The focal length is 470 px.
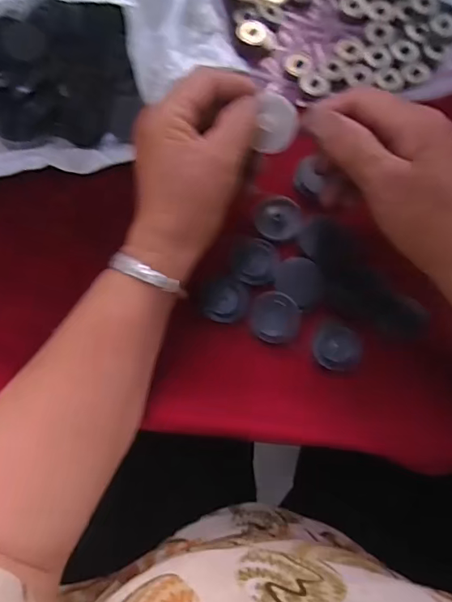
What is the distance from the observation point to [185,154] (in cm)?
26.1

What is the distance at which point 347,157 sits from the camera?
25.4cm

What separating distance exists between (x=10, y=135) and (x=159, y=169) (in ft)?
0.556

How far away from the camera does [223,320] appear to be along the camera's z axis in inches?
12.81

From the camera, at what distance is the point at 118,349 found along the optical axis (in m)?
0.259

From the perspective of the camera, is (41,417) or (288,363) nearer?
(41,417)

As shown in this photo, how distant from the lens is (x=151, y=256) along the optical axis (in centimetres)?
26.4

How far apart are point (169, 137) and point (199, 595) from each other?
0.246m

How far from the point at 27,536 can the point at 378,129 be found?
0.934 feet

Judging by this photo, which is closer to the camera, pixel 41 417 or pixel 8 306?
pixel 41 417

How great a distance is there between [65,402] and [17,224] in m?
0.168

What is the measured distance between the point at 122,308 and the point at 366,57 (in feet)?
0.952

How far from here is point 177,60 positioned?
30.3 cm

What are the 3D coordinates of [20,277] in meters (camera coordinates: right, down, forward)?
(-0.154, -0.017, 0.354)

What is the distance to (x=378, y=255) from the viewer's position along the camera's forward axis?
32.3 centimetres

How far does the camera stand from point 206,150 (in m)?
0.262

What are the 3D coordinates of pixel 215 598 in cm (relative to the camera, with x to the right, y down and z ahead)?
(-0.5, 15.4, 24.5)

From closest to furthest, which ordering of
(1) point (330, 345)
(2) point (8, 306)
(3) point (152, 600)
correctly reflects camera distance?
(3) point (152, 600)
(1) point (330, 345)
(2) point (8, 306)

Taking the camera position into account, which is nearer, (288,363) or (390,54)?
(288,363)

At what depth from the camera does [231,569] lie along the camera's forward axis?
26.4cm

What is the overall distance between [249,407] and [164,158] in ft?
0.573

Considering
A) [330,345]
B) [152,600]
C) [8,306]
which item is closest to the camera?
[152,600]

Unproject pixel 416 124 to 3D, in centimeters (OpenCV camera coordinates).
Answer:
(10.1, -9.4, 25.1)
